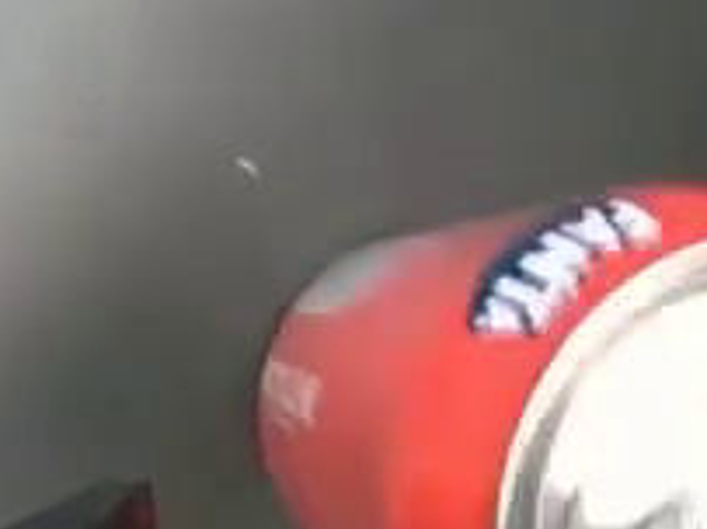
<question>which is nearer, point [47, 478] or the red can @ [670, 513]</question>
<answer>The nearer one is the red can @ [670, 513].</answer>
<question>Is point [451, 60] nearer the camera than point [416, 485] is?</question>
<answer>nope</answer>
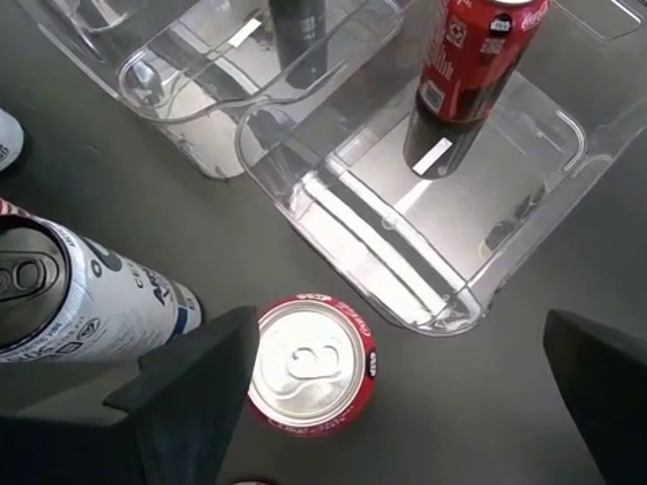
<question>which is nearer, point [255, 124] or the red can @ [310, 367]</question>
<answer>The nearer one is the red can @ [310, 367].</answer>
<question>Is the dark-topped white can @ [28, 303] nearer the camera than point [538, 464] is?</question>
<answer>yep</answer>
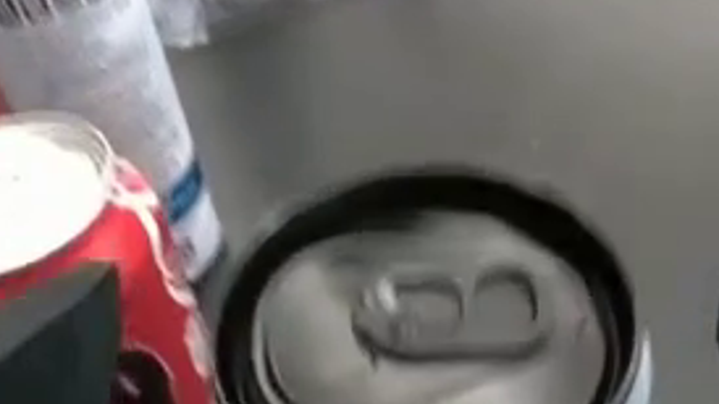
<question>which is nearer, point [111, 135] or the upright silver can @ [426, 379]</question>
<answer>The nearer one is the upright silver can @ [426, 379].</answer>
<question>Is point [552, 263] nearer the camera than point [691, 344] is?</question>
<answer>yep</answer>
